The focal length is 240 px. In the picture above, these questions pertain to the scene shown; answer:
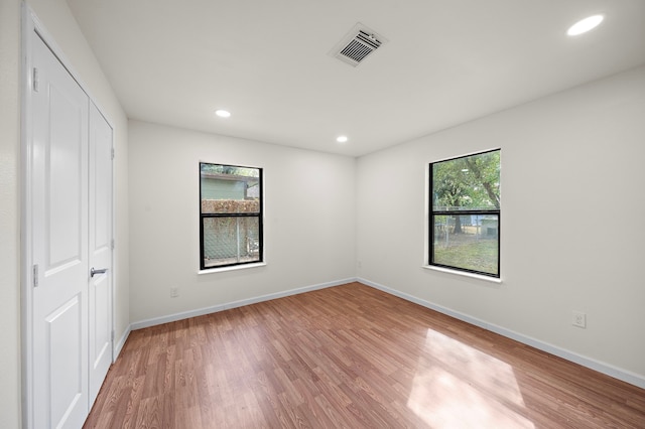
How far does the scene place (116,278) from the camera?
2303 millimetres

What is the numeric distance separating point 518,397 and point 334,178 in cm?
363

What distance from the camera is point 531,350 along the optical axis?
7.80ft

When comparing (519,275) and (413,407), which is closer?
(413,407)

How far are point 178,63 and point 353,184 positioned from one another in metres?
3.43

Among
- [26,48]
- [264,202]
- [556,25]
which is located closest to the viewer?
[26,48]

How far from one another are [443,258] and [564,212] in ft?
4.70

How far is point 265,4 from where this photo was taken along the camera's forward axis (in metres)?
1.36

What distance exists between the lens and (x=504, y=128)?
8.78 ft

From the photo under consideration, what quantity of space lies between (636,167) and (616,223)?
46cm

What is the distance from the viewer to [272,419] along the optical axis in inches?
62.8

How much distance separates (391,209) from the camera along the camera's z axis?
406cm

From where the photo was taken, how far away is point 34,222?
3.45 ft

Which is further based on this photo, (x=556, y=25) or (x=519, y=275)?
(x=519, y=275)

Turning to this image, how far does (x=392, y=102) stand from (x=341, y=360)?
8.53ft

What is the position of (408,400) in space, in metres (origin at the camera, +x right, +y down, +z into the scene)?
(0.63, 1.35, 1.75)

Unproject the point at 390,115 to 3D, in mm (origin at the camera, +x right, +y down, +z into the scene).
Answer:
(801, -1169, 2836)

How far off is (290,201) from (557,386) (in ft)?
11.7

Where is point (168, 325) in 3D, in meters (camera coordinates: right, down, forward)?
(-1.88, 1.36, 2.94)

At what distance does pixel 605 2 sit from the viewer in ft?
4.41

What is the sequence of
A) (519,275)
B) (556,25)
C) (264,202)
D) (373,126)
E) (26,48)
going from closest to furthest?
(26,48) → (556,25) → (519,275) → (373,126) → (264,202)

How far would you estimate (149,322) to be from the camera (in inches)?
115
